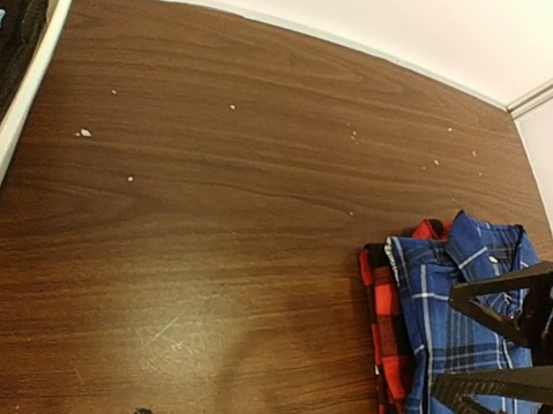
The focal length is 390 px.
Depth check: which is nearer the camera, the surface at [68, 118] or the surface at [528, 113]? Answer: The surface at [68, 118]
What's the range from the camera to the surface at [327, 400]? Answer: 29.4cm
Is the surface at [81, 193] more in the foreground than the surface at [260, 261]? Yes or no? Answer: Yes
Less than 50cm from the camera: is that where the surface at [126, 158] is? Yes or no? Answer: Yes
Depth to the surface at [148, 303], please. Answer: 26.3cm
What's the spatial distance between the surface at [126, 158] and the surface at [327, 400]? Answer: 25.7cm
